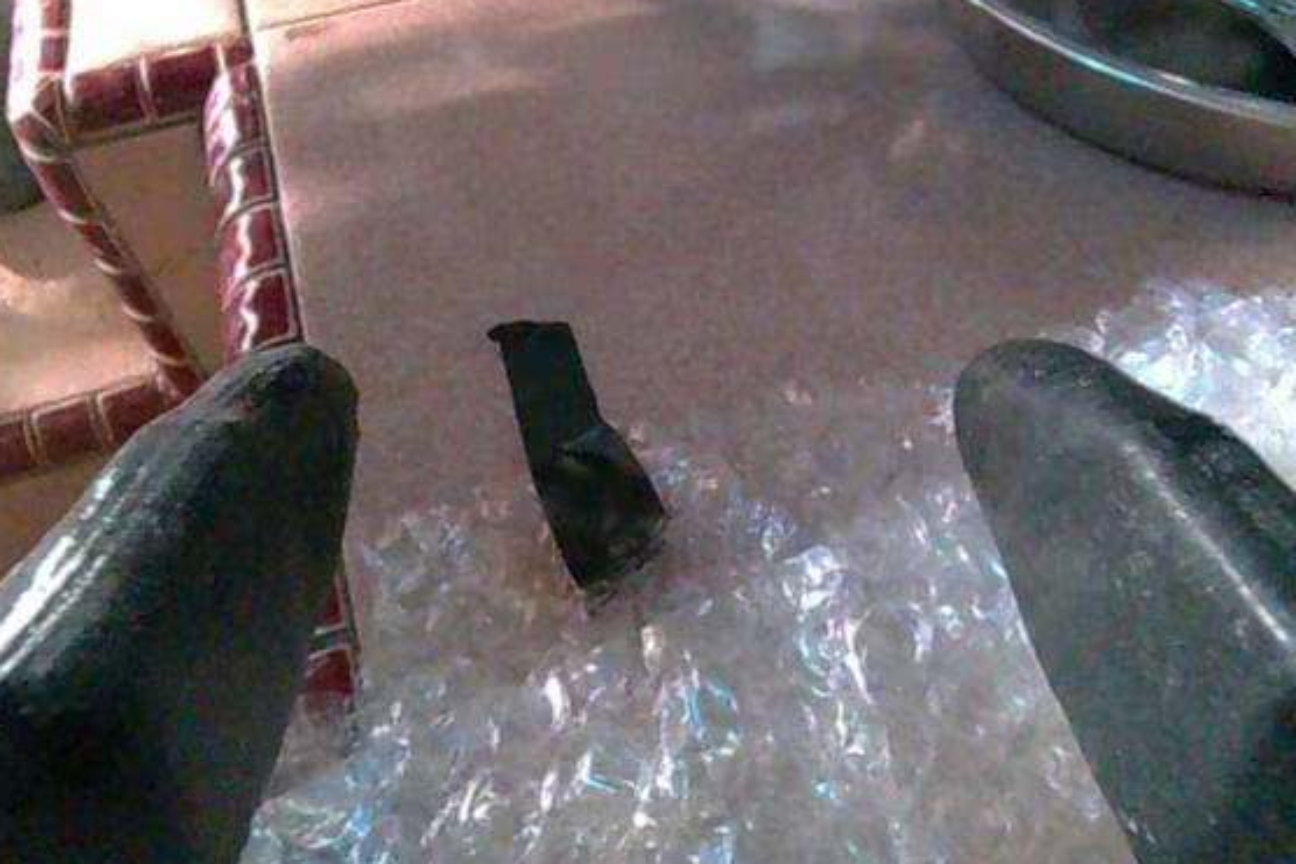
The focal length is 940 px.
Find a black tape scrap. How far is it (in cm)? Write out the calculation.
Location: (572, 455)
Edges: (526, 467), (612, 424)
Size in pixels = √((612 − 526)² + (467 − 424)²) = 96 px
True size ≈ 1.6 cm
Distance = focal length × true size / size in pixels = 940 × 1.6 / 96 = 15.7 cm
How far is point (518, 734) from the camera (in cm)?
11.6
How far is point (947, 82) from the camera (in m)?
0.21
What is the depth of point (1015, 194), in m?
0.19
